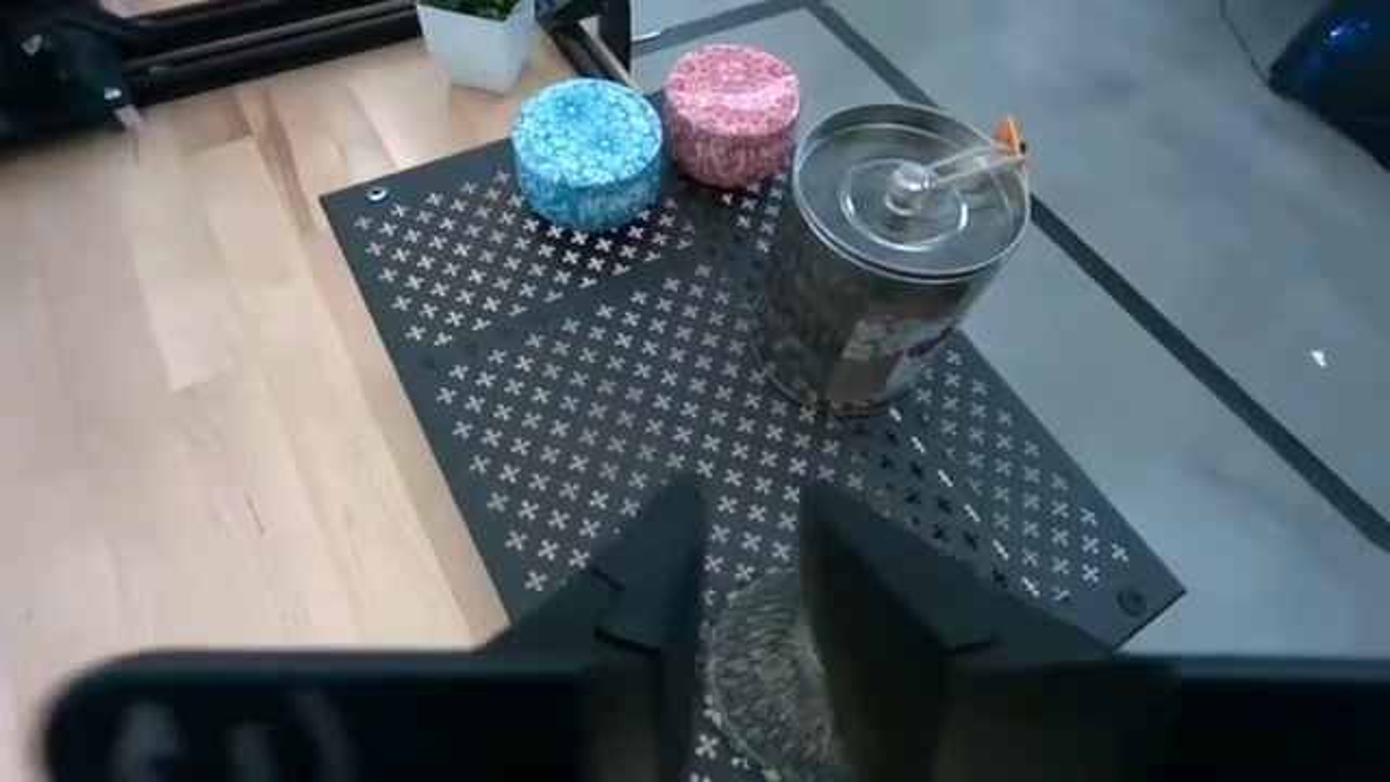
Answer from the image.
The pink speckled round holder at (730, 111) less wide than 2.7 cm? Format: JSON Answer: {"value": false}
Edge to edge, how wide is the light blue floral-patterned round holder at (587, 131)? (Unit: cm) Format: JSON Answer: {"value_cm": 5.9}
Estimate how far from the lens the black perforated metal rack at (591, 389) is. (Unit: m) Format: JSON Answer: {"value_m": 0.275}
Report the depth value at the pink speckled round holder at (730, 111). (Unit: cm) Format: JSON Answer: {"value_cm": 30.1}
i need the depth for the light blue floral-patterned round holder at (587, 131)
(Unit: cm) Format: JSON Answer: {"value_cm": 28.8}
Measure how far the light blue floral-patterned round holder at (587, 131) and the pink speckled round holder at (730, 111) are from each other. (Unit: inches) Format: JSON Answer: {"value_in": 2.4}
